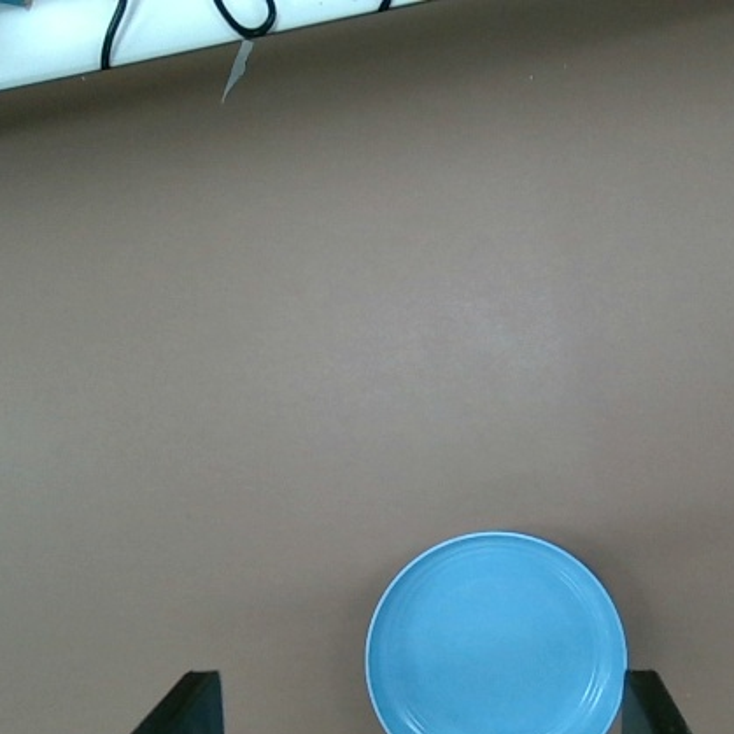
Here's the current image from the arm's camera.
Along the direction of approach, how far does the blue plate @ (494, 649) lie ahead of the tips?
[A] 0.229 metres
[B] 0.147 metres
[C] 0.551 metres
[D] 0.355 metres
D
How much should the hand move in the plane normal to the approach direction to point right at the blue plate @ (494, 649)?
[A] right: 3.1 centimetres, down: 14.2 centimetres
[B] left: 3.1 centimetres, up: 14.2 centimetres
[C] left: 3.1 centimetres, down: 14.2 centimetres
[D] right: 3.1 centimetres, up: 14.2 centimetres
A
